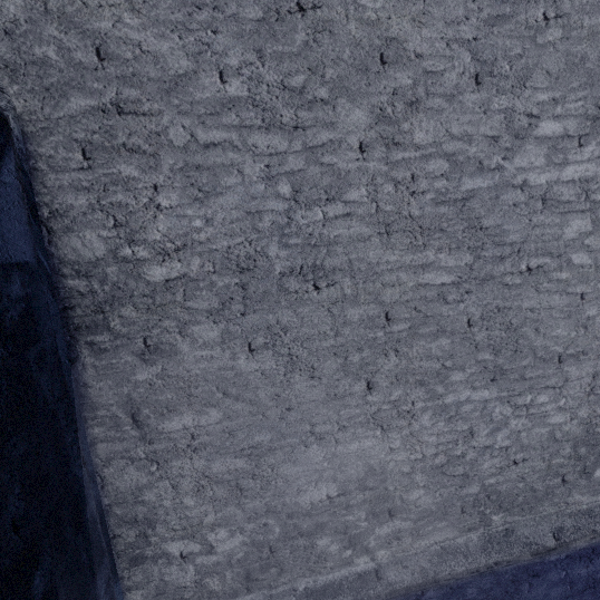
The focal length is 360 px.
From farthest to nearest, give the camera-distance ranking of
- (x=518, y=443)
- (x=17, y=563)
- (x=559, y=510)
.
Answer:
(x=559, y=510) > (x=518, y=443) > (x=17, y=563)

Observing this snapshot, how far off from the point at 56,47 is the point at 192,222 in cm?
109

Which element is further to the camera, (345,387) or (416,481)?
(416,481)

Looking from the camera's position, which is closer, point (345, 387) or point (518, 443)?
point (345, 387)

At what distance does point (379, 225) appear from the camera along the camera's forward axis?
7.94ft

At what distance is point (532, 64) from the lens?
2442mm

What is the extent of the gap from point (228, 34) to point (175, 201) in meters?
0.97

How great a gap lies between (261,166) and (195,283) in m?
0.83

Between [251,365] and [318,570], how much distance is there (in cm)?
181

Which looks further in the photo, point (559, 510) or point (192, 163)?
point (559, 510)

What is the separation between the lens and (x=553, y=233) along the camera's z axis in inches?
104

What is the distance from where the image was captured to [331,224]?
237cm

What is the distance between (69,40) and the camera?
2.00 metres

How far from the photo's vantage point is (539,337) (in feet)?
9.05

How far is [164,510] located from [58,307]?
5.07ft

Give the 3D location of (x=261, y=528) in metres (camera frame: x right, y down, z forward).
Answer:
(-0.29, 1.72, 2.59)

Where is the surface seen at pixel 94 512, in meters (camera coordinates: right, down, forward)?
(-1.33, 1.38, 2.24)

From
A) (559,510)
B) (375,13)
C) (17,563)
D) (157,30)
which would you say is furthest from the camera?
(559,510)

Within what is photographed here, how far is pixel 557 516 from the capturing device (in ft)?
9.96

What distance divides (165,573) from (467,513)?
8.04 feet

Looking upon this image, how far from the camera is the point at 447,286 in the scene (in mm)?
2566

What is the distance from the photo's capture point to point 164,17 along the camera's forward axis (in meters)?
2.06

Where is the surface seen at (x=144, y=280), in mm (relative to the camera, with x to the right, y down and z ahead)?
(-953, -112, 2222)
